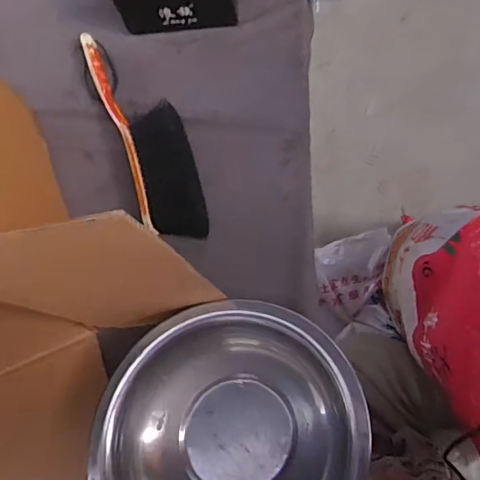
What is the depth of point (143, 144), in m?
0.64
